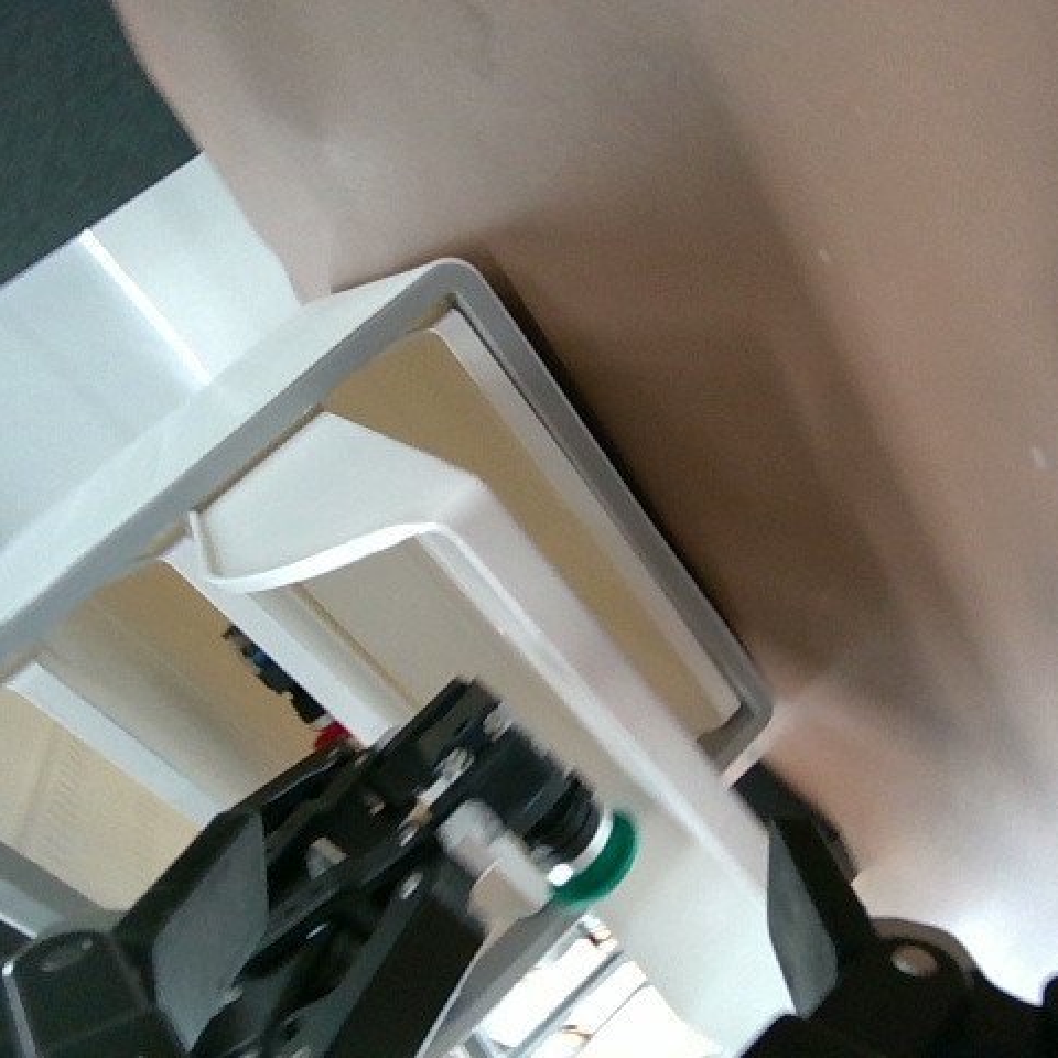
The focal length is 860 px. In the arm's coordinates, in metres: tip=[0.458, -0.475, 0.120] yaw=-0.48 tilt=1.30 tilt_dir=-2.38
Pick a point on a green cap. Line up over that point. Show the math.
Green cap: pixel (611, 851)
Spot straight below the gripper: (944, 452)
Gap right in the picture ≈ 0.013 m, ignoring height (the point only appears left of the landing spot because of the viewpoint)
Gap up in the picture ≈ -0.054 m
Picture right, in the arm's axes = (cos(yaw), sin(yaw)) = (cos(-0.48), sin(-0.48)) = (0.887, -0.462)
Picture up, in the arm's axes = (-sin(yaw), cos(yaw)) = (0.462, 0.887)
Move = gap right × picture right + gap up × picture up = 0.013 × (0.887, -0.462) + (-0.054) × (0.462, 0.887) = (-0.013, -0.054) m
Target = tip + move = (0.458, -0.475) + (-0.013, -0.054) = (0.445, -0.529) m
Distance to move = √((-0.013)² + (-0.054)²) = 0.056 m
Lined up to begin with (within 0.02 m)? 0.056 ≥ 0.02, so no
